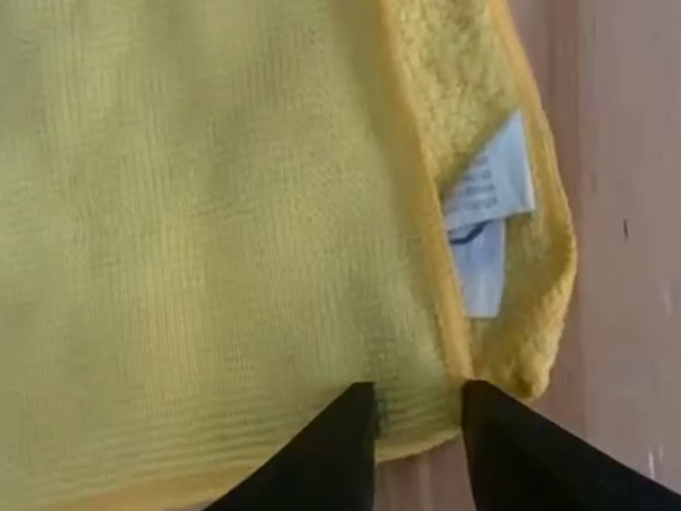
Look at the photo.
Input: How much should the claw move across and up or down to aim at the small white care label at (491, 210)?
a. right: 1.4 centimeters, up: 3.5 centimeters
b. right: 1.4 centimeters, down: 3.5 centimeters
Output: a.
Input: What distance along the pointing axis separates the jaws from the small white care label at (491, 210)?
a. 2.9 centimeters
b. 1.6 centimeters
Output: b.
